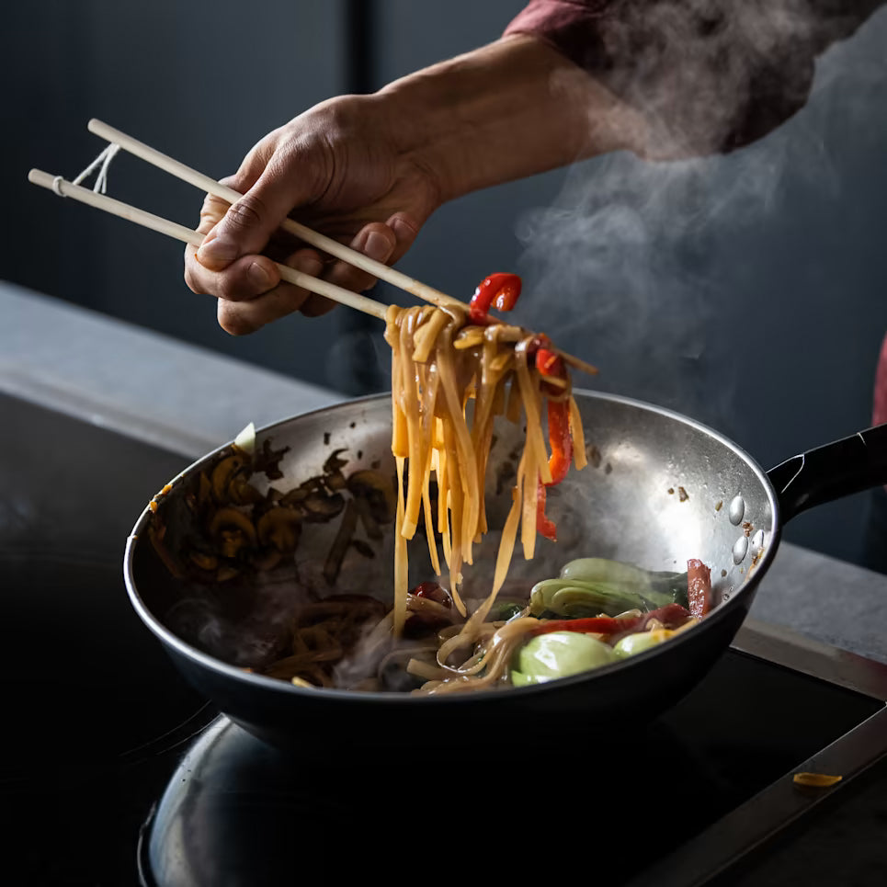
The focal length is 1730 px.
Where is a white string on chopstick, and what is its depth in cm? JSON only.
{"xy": [91, 169], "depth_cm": 80.2}
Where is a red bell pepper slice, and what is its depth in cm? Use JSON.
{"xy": [554, 461], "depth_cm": 73.9}
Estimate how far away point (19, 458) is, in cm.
98.5
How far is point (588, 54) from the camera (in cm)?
97.4
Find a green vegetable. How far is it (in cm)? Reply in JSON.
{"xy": [606, 589], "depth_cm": 75.4}
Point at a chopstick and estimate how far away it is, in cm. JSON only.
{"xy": [289, 223], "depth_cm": 81.2}
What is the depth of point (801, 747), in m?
0.684
